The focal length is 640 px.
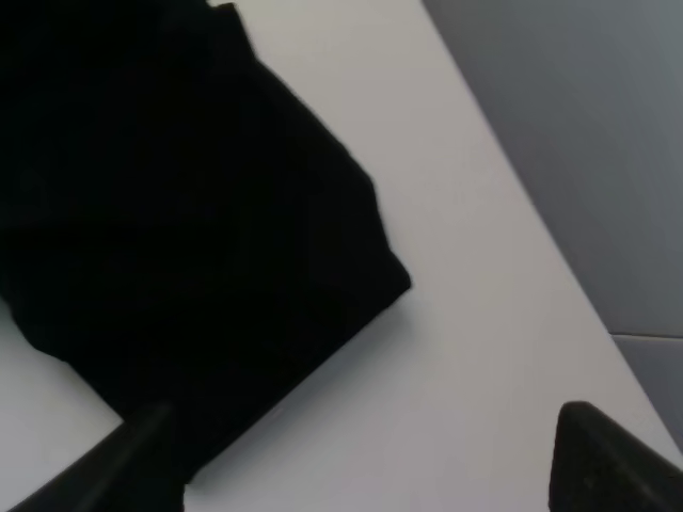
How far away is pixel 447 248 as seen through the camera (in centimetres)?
41.0

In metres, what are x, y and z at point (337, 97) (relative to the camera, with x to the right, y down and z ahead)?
(-0.001, -0.093, 0.369)

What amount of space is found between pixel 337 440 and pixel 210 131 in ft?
0.613

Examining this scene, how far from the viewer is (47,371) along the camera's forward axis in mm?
297

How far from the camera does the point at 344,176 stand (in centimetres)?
35.9

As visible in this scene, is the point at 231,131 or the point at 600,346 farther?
the point at 600,346

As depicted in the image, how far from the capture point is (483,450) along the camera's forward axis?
426mm

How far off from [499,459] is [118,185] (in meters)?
0.300

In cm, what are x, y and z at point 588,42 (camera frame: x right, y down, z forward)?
(16.5, -14.5, 43.0)

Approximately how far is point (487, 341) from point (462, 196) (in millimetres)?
97

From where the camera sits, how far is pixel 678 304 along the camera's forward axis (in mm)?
534

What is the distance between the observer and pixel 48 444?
0.296 meters

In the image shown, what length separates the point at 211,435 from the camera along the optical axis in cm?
32.1

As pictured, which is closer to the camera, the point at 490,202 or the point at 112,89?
the point at 112,89

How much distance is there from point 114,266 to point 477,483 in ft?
0.892

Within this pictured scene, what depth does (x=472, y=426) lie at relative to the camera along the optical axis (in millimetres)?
421

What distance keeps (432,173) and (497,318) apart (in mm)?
108

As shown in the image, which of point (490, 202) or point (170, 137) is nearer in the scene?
point (170, 137)

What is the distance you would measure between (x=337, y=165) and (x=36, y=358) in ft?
0.586

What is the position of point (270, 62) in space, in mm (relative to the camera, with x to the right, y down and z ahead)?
(-37, -107, 348)

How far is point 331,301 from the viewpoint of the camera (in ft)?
1.164
